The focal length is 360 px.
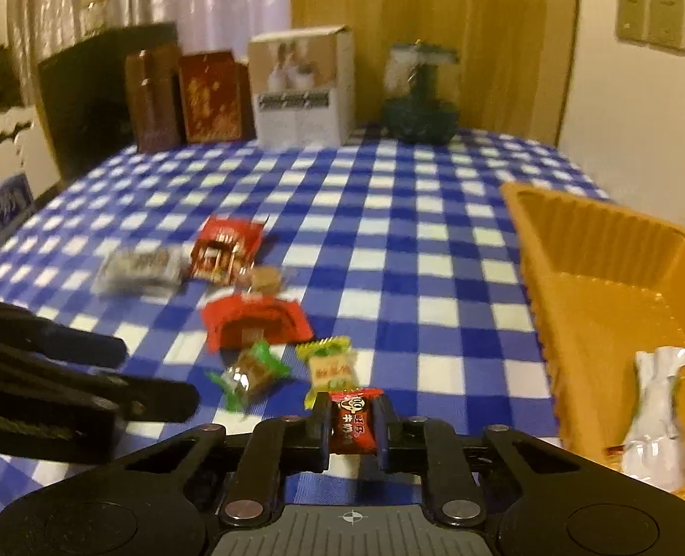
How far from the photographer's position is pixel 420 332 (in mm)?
236

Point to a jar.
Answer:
[420, 95]

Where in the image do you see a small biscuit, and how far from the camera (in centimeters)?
(265, 281), 26.6 centimeters

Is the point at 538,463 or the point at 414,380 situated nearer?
the point at 538,463

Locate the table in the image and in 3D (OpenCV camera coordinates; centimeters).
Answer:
(403, 209), at (6.2, -7.1, 37.4)

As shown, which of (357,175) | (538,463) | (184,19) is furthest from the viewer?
(184,19)

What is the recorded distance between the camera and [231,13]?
1.194 metres

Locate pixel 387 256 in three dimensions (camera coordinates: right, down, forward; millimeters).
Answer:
(37, -18, 307)

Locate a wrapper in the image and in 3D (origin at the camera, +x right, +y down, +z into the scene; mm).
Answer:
[656, 417], at (176, 73, 141)

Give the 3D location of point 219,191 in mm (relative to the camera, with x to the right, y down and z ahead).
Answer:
(-150, -108, 431)

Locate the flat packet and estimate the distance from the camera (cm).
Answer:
[138,269], 27.5 cm

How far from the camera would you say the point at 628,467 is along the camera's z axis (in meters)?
0.133

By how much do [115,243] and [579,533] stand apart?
424 millimetres

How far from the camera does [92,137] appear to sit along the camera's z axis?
764mm

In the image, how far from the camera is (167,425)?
0.180m

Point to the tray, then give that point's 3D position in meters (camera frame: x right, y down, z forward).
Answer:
(601, 278), at (0.234, -0.005, 0.277)

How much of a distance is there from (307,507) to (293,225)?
1.035ft

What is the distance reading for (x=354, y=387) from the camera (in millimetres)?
195

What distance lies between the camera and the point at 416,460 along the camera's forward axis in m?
0.086

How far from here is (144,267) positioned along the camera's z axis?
27.6 cm

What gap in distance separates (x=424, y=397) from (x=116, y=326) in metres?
0.229

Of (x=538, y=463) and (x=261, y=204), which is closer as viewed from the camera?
(x=538, y=463)

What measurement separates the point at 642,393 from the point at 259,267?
29.8 cm
